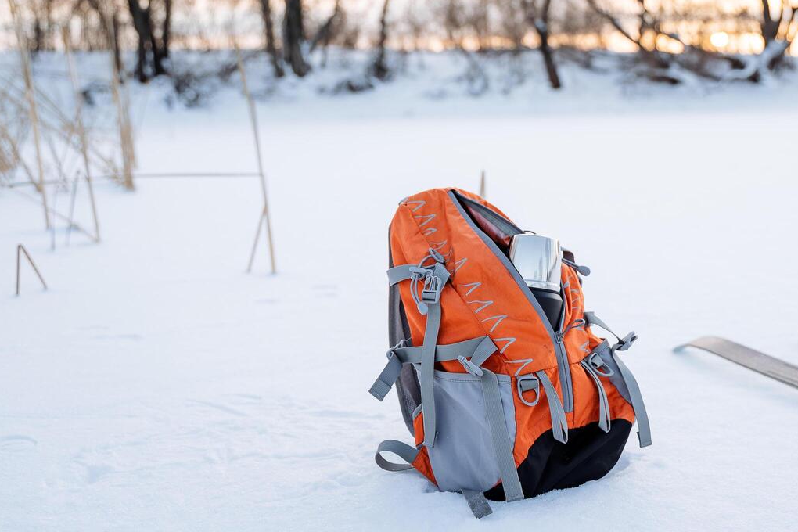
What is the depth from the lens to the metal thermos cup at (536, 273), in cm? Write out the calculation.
Edges: (553, 238), (554, 330)
Actual span parallel to the image plane ≈ 16.7 cm
Span in the image = √((554 - 553)² + (330 - 238)²) = 92 px
Focal length ≈ 730 px
Distance = focal length · actual span / span in the image = 730 · 16.7 / 92 = 132.5 cm
